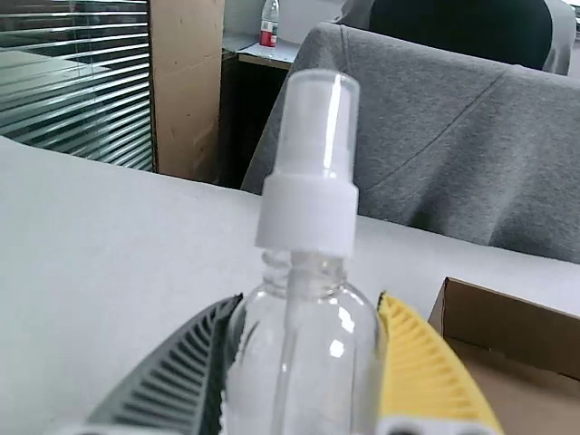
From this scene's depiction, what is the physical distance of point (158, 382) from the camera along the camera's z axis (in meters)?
0.08

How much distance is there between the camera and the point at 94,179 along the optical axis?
0.45 meters

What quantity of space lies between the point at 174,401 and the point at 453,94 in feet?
1.33

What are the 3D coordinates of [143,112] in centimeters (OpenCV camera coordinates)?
(-32.7, -23.5, 91.0)

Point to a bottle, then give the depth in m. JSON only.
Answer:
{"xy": [304, 372], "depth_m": 0.090}

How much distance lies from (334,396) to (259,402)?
17 mm

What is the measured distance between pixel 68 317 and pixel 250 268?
0.14m

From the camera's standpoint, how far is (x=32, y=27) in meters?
0.62

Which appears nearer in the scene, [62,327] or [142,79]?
[62,327]

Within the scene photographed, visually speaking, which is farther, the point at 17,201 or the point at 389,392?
the point at 17,201

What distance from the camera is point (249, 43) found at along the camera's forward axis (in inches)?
59.87

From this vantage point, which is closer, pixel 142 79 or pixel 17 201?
pixel 17 201

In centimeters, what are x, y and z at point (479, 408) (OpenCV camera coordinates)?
(3.6, 3.7, 7.9)

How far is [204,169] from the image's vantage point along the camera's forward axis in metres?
1.30

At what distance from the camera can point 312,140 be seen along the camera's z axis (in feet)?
0.32

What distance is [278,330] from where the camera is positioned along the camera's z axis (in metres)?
0.09

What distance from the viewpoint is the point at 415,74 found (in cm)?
41.0

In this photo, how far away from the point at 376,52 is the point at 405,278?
0.23 metres
